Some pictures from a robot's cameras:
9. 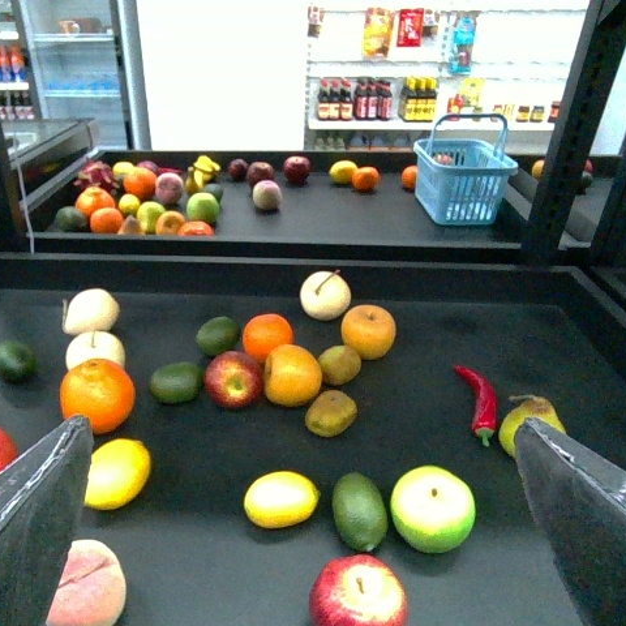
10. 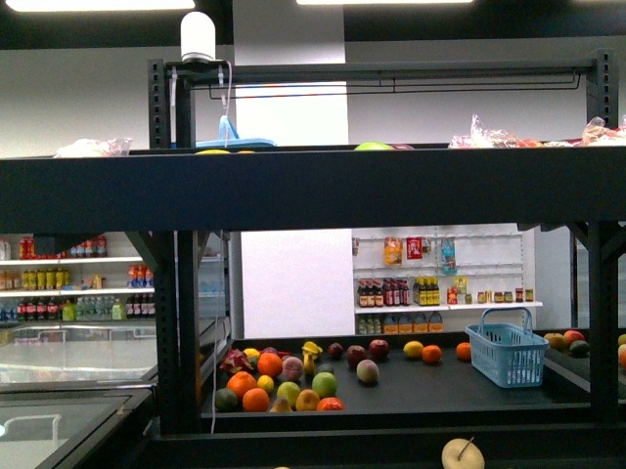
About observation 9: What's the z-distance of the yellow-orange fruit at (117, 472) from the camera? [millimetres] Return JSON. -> {"result_mm": 561}
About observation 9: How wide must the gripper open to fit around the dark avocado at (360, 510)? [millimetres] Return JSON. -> {"result_mm": 58}
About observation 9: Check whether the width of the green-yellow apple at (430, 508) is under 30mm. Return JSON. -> {"result": false}
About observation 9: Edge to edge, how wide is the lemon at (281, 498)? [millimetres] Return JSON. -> {"result_mm": 81}
